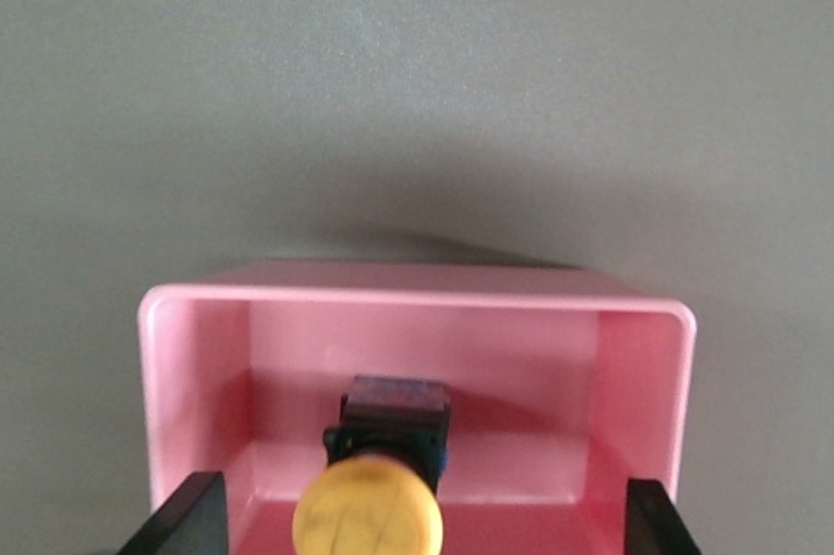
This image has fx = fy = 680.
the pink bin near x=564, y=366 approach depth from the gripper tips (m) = 0.091
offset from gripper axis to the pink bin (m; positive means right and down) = (0.044, -0.005)
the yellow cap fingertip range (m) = 0.020
